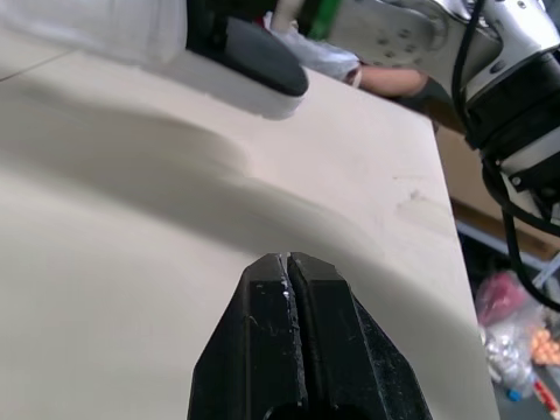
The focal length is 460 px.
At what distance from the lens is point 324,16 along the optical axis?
0.872ft

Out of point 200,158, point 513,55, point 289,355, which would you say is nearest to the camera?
point 289,355

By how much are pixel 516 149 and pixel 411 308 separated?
11.6 centimetres

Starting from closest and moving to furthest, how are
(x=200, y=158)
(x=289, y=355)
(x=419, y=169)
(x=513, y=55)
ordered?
(x=289, y=355) → (x=513, y=55) → (x=200, y=158) → (x=419, y=169)

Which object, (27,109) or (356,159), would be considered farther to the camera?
(356,159)

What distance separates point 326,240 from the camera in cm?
33.2

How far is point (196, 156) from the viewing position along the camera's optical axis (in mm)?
357

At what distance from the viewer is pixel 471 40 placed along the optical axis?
0.266 meters

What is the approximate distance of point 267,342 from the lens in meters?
0.064

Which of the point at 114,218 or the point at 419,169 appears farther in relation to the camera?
the point at 419,169

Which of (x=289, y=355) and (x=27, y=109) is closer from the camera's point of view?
(x=289, y=355)

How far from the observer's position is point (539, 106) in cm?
26.3

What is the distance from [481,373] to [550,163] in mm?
130

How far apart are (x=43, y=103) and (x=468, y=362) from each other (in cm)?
35.0

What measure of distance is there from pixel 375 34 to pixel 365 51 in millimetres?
14

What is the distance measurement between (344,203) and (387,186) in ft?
0.252

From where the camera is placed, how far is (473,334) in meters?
0.312

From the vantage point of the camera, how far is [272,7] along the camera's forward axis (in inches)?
10.49

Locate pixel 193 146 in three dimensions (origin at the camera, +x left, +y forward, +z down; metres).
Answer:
(0.070, 0.368, -0.051)

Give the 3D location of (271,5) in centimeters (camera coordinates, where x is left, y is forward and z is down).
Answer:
(0.5, 26.6, -11.6)

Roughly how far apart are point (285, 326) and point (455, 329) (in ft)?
0.901

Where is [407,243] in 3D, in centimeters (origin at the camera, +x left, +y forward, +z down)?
(-10.2, 37.5, 2.7)

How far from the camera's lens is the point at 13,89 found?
1.117ft
